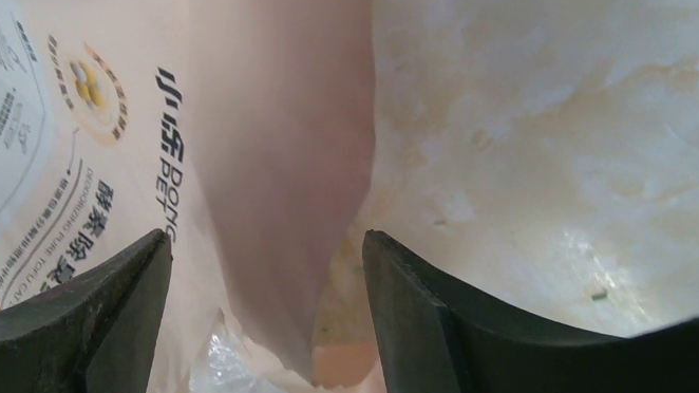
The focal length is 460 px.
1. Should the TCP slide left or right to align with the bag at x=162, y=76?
Left
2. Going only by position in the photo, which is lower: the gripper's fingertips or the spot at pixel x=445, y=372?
The spot at pixel x=445, y=372
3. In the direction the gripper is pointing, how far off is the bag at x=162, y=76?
3.9 cm
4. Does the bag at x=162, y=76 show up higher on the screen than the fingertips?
Yes
